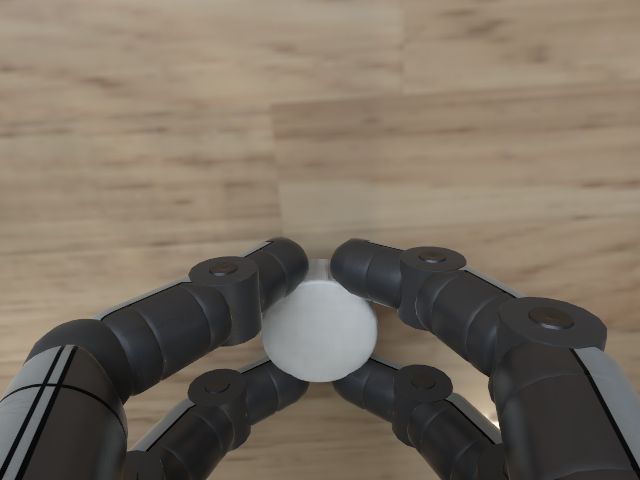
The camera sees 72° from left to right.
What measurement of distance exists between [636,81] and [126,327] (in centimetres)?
15.0

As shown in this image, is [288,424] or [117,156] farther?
[288,424]

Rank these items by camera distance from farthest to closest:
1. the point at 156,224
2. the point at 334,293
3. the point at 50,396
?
the point at 156,224 → the point at 334,293 → the point at 50,396

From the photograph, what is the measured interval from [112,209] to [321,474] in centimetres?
13.2

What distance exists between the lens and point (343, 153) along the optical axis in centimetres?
13.6

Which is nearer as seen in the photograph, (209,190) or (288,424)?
(209,190)

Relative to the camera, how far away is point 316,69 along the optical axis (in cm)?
12.7

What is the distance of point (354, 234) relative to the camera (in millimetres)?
145

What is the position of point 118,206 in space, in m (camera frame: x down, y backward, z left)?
(-0.011, -0.141, 0.065)

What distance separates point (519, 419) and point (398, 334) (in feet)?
0.319

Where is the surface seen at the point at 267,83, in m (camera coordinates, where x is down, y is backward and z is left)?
(-0.046, -0.128, 0.015)

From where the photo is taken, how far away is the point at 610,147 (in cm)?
13.5

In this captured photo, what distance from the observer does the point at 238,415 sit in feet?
0.388

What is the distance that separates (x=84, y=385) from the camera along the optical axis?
2.55 inches

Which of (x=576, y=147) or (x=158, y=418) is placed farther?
(x=158, y=418)

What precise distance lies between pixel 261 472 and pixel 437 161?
0.464 ft

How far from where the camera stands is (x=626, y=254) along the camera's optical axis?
0.147 m

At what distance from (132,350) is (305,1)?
0.100m

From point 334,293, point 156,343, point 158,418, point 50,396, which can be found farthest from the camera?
point 158,418

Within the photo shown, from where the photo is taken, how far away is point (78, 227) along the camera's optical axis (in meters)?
0.144

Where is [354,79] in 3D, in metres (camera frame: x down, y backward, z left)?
(-0.047, -0.128, -0.010)

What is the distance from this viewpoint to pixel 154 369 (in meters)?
0.083

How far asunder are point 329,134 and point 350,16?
0.107 feet
